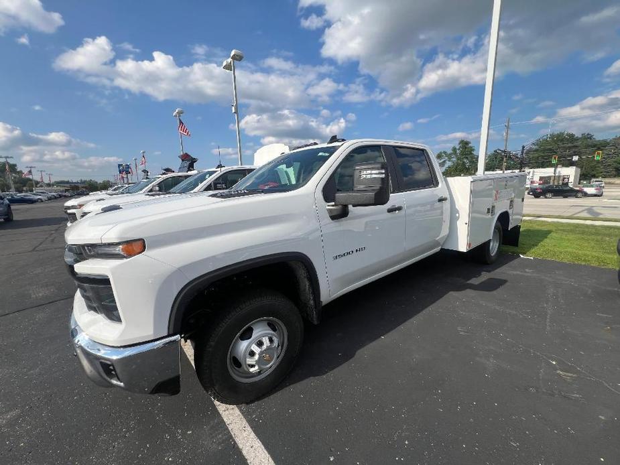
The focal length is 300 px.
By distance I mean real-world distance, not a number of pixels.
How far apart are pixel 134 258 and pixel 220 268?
0.48m

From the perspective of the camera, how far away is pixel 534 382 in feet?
7.64

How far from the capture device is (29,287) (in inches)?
197

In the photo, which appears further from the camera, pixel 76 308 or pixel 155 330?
pixel 76 308

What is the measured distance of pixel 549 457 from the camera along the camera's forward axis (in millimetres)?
1725

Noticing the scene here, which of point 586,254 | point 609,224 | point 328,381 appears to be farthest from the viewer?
point 609,224

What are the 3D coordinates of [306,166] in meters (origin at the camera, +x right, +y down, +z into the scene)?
(-0.03, -0.65, 2.94)

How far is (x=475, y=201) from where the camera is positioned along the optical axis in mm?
4207

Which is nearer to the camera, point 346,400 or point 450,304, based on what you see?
point 346,400

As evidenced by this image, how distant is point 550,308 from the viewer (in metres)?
3.55

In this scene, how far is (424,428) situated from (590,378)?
5.02ft

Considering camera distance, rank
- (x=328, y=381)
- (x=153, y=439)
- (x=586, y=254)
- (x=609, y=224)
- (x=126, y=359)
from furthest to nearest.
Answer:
(x=609, y=224), (x=586, y=254), (x=328, y=381), (x=153, y=439), (x=126, y=359)

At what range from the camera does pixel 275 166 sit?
334 cm

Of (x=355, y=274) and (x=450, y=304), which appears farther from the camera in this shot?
(x=450, y=304)

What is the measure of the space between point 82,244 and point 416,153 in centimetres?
366

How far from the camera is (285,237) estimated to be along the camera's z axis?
219 centimetres

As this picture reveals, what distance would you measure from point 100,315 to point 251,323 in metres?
0.94

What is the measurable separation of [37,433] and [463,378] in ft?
10.2

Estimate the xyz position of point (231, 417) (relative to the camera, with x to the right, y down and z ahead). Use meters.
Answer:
(-0.56, 1.31, 2.11)

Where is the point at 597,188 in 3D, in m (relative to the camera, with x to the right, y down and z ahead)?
(31.12, -4.75, 32.22)

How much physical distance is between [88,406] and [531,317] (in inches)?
170

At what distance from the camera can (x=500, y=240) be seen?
5.51 meters

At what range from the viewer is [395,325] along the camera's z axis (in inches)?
129
